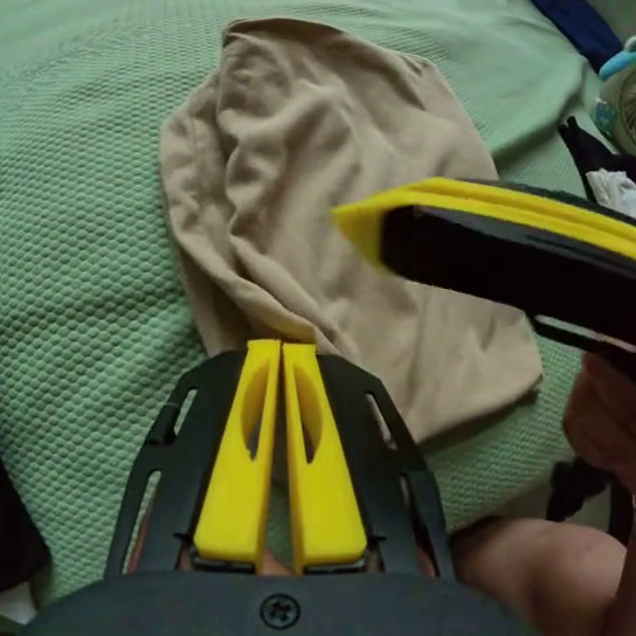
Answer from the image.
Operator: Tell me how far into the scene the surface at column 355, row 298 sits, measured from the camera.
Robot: Somewhere near 212 mm.
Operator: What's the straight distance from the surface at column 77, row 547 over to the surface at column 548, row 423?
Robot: Just about 392 mm.
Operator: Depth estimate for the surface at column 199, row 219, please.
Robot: 185 mm.
